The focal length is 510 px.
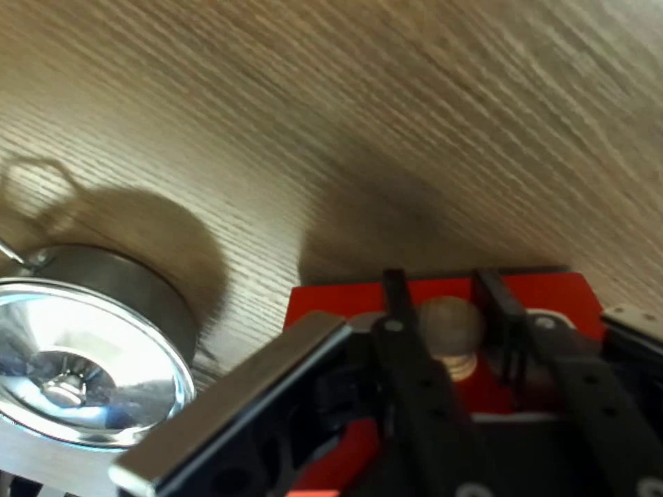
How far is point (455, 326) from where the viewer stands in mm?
164

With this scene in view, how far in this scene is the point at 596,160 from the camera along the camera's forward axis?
0.170 metres

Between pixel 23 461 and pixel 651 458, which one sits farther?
pixel 23 461

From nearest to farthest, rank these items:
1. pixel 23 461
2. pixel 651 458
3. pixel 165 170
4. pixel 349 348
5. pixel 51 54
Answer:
pixel 651 458 < pixel 349 348 < pixel 51 54 < pixel 165 170 < pixel 23 461

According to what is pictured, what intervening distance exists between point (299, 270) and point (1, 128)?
0.119m

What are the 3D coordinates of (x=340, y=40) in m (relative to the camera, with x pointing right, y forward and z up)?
(0.003, 0.157, 0.064)

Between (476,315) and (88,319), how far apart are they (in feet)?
0.468

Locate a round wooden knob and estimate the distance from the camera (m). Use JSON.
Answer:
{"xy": [450, 325], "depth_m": 0.164}

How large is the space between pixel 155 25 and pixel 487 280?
134mm

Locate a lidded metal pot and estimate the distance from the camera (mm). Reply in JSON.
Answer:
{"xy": [74, 352], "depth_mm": 207}

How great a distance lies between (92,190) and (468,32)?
147 millimetres

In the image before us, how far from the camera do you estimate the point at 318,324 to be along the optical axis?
0.424ft

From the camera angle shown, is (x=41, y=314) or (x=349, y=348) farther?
(x=41, y=314)

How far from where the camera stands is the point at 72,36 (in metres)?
0.166

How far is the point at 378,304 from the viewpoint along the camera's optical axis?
0.192m

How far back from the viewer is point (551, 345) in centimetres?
11.7

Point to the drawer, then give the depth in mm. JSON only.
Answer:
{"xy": [333, 299], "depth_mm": 199}

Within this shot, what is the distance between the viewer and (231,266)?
21.4cm

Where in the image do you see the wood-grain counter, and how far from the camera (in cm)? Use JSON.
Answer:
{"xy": [402, 90], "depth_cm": 16.3}

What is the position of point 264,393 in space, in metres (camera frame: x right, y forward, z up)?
(-0.014, 0.103, -0.029)

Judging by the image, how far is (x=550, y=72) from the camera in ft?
0.508
